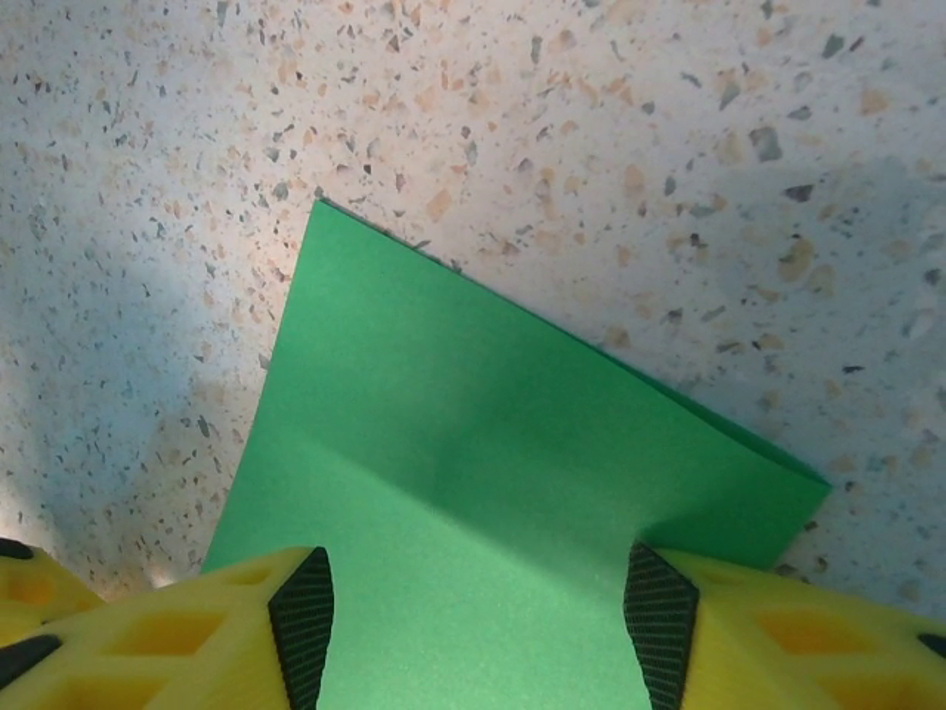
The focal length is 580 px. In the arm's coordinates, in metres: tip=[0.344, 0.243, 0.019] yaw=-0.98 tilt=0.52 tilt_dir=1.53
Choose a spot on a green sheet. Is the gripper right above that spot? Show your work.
Green sheet: at (478, 466)
Where the gripper would land: (507, 548)
Error right in the image: about -0.006 m
Error up in the image: about 0.015 m
Image right, in the arm's axes = (cos(yaw), sin(yaw)) = (cos(-0.98), sin(-0.98)) = (0.557, -0.830)
Image up, in the arm's axes = (-sin(yaw), cos(yaw)) = (0.830, 0.557)
Move = error right * image right + error up * image up = -0.006 * (0.557, -0.830) + 0.015 * (0.830, 0.557) = (0.009, 0.013) m
Target = tip + move = (0.344, 0.243) + (0.009, 0.013) = (0.353, 0.256) m
Length of the move = sqrt(0.009^2 + 0.013^2) = 0.016 m
Lined up (within 0.02 m)? 0.016 < 0.02, so yes
